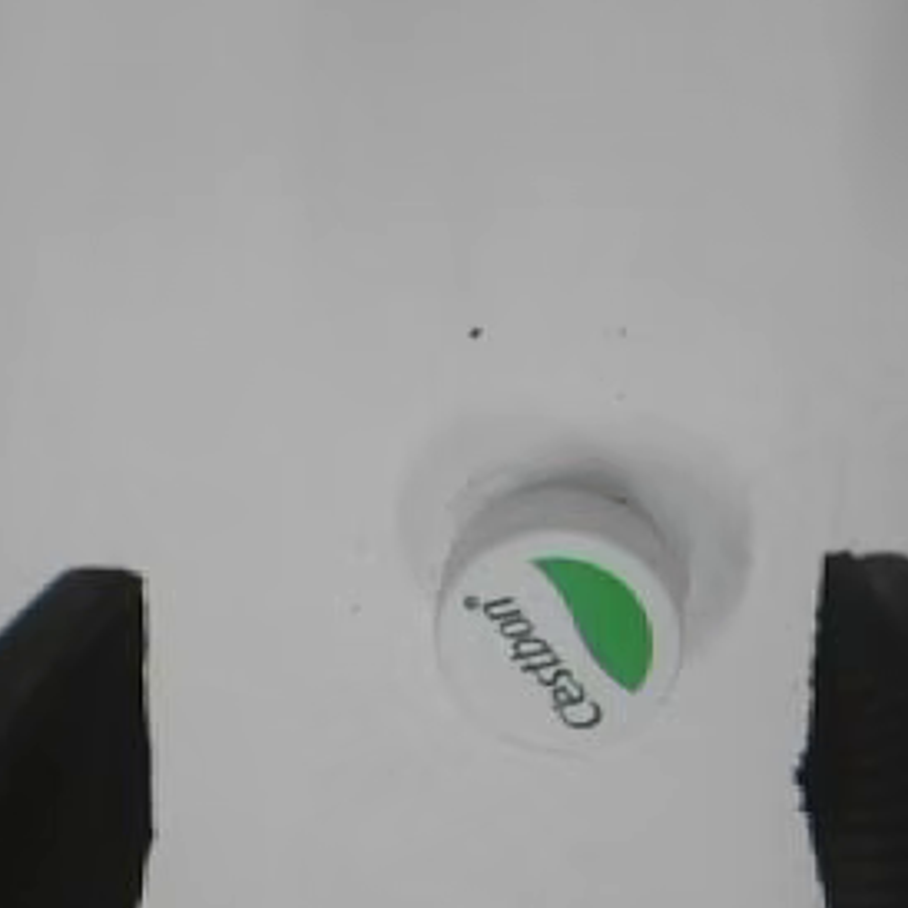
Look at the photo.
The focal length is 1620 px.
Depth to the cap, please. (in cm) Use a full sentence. In this image, the depth of the cap is roughly 20.2 centimeters.
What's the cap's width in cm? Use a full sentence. Edge to edge, the cap spans 3.0 centimeters.
